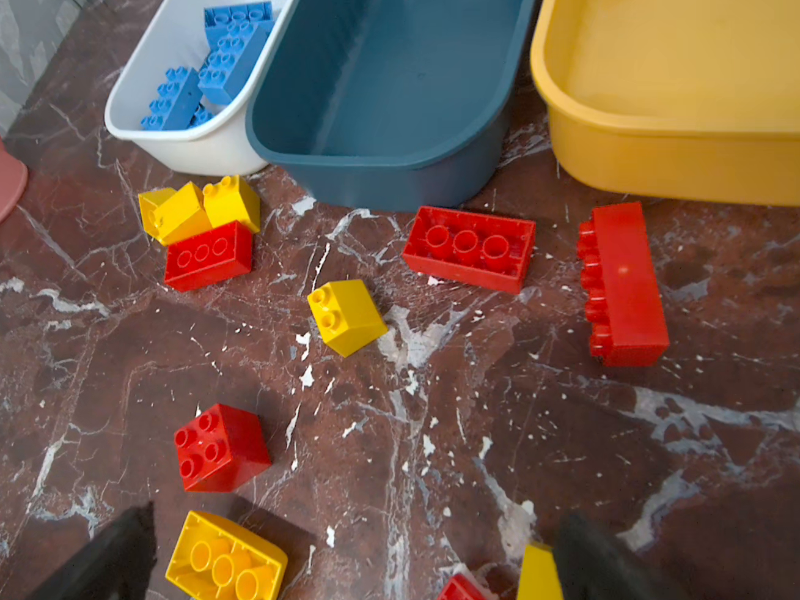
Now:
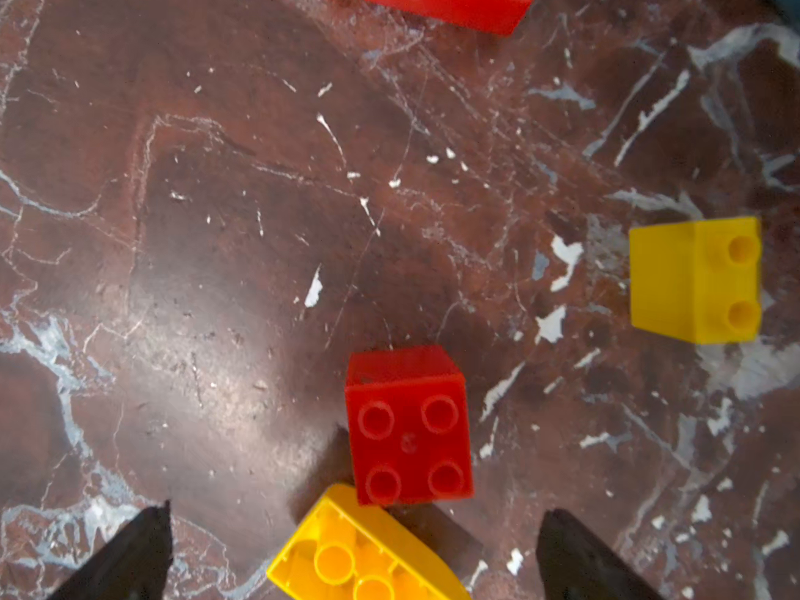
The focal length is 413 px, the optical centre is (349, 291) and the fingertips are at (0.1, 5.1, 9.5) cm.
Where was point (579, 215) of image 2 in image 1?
[303, 320]
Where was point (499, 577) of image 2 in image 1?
[324, 553]
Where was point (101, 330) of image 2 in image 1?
[108, 483]
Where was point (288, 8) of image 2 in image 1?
[176, 305]
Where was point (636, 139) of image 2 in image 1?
[317, 277]
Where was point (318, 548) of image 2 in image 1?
[191, 548]
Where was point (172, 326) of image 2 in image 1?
[138, 466]
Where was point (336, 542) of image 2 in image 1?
[200, 541]
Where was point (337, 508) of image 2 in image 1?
[197, 516]
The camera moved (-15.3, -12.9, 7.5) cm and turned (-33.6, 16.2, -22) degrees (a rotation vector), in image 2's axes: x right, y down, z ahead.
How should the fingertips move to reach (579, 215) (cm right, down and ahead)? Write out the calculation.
Match in image 1: (303, 320)
Lens distortion: small
With the camera's turn undone = (303, 320) rotated by (33.6, -16.2, 22) degrees = (204, -1)
Parallax in x = 204 - 579 = -375 px
Pixels from centre = 204 - 349 = -145 px
Depth = (focal length * move right - pixels from centre * move ahead) / parallax = (413 * (-15.3) - (-145) * 7.5) / (-375) = (-6318.9 - (-1087.5)) / (-375) = -5231.4 / (-375) = 14.0 cm
Right of the camera ~ 7.9 cm
Down from the camera ~ -2.4 cm
From the fingertips = (right, down, depth) - fingertips = (7.9, -2.4, 14.0) - (0.1, 5.1, 9.5) = (7.8, -7.5, 4.5) cm
Would the fingertips close on that exact spot? no
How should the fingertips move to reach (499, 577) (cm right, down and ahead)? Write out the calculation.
Match in image 1: (324, 553)
Lens distortion: small
With the camera's turn undone = (324, 553) rotated by (33.6, -16.2, 22) degrees = (168, 247)
Parallax in x = 168 - 499 = -331 px
Pixels from centre = 168 - 349 = -181 px
Depth = (focal length * move right - pixels from centre * move ahead) / parallax = (413 * (-15.3) - (-181) * 7.5) / (-331) = (-6318.9 - (-1357.5)) / (-331) = -4961.4 / (-331) = 15.0 cm
Right of the camera ~ 5.5 cm
Down from the camera ~ 9.7 cm
From the fingertips = (right, down, depth) - fingertips = (5.5, 9.7, 15.0) - (0.1, 5.1, 9.5) = (5.4, 4.6, 5.5) cm
Would the fingertips close on that exact spot? no
